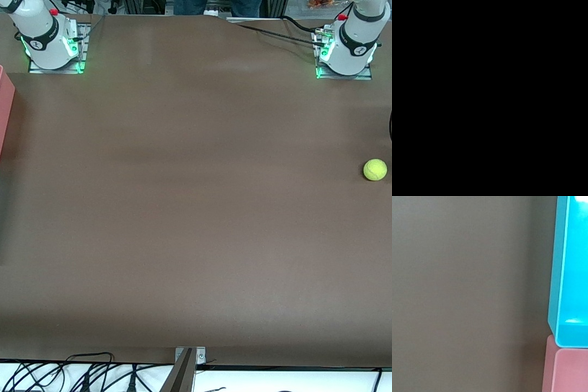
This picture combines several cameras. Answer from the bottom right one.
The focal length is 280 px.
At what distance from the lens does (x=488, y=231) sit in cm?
55.0

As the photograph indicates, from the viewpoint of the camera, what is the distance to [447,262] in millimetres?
560

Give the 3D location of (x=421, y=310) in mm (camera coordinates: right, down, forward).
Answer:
(-143, 35, 578)

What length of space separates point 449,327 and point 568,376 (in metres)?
0.28

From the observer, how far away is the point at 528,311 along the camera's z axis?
1.918 feet

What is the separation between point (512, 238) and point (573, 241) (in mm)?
119

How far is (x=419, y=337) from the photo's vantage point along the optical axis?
589 mm

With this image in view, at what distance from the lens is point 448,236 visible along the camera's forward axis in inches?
21.63

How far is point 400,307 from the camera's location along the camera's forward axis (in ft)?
1.89

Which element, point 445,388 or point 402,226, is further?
point 445,388

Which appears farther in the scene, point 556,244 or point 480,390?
point 480,390

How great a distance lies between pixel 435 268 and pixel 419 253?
0.140 ft

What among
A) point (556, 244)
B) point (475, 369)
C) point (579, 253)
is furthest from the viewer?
point (475, 369)

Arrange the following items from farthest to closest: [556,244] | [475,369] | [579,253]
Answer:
[475,369] → [579,253] → [556,244]

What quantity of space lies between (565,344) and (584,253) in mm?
189

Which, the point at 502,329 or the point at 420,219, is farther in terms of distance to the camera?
the point at 502,329

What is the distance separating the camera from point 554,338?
1.778ft

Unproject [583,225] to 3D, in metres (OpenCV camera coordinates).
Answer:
(0.181, -0.134, 0.553)

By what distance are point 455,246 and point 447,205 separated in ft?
0.26

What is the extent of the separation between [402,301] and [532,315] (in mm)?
273

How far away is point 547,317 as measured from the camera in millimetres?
588

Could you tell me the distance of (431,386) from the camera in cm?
61.2

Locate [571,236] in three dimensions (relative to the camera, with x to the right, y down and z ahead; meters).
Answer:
(0.158, -0.112, 0.557)
